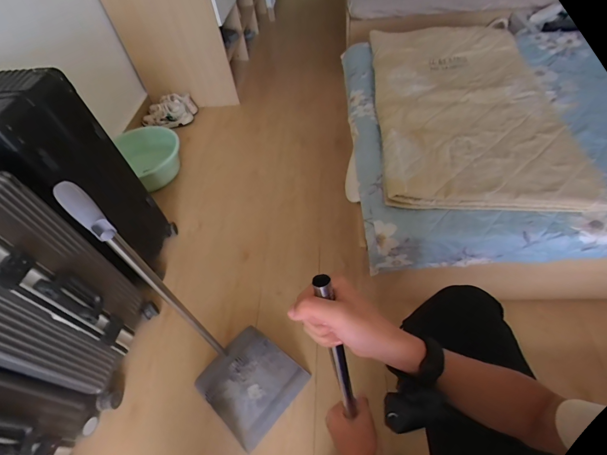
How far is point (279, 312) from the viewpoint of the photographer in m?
1.086

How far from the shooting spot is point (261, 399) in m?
0.904

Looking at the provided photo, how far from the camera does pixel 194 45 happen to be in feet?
5.740

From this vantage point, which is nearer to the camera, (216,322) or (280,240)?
(216,322)

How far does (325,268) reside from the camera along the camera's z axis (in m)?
1.208

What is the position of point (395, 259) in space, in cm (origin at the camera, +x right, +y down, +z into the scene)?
(24.1, 8.4, 84.1)

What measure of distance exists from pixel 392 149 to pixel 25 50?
5.804ft

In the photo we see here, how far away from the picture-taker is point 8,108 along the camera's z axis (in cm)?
66.7

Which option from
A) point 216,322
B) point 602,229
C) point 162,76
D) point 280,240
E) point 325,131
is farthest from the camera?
point 162,76

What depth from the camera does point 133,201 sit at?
1.033 meters

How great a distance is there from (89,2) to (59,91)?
120.4 cm

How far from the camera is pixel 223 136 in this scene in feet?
5.991

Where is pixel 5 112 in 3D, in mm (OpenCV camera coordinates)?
(-600, -232, 660)

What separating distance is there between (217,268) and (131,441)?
554 mm

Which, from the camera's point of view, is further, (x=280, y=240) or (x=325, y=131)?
(x=325, y=131)

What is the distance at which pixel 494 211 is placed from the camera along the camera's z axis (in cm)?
79.1

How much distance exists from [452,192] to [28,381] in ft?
3.438

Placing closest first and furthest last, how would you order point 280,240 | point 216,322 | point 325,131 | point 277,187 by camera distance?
point 216,322, point 280,240, point 277,187, point 325,131

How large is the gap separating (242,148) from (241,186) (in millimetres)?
407

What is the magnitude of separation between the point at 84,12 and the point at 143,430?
187.1 centimetres

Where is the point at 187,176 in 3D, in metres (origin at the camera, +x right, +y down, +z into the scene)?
(-0.589, -0.255, 1.640)

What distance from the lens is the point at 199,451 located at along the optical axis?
83.4cm

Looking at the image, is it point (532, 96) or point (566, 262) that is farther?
point (532, 96)
